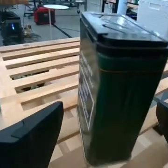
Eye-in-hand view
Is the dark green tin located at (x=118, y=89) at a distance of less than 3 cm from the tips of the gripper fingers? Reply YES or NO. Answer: NO.
